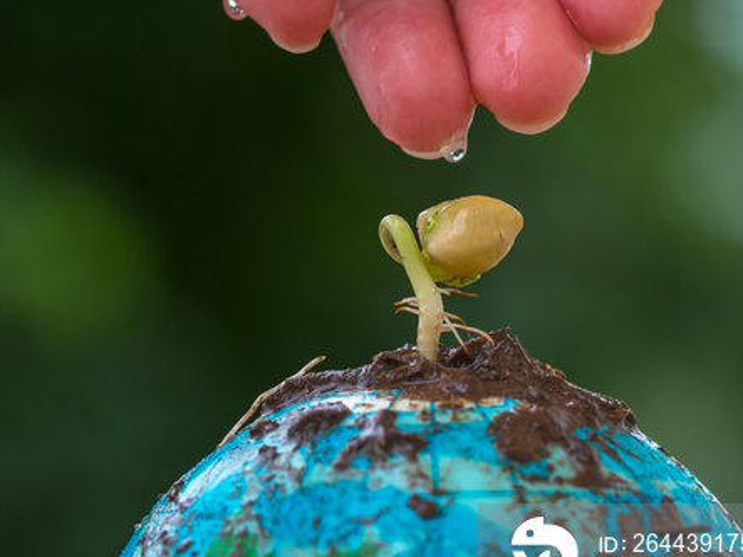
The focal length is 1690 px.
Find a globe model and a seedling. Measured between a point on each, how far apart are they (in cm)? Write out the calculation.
Globe model: at (413, 494), depth: about 18.5 cm
Seedling: at (448, 257), depth: about 20.8 cm
Difference in the image plane: about 2.7 cm
Depth difference = 20.8 - 18.5 = 2.3 cm
Distance = sqrt(difference in the image plane^2 + depth difference^2) = sqrt(2.7^2 + 2.3^2) = 3.5 cm
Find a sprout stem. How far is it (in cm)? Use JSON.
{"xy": [418, 281], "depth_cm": 20.9}
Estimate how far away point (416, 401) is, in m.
0.196
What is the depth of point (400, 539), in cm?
18.1
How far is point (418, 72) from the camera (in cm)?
22.3
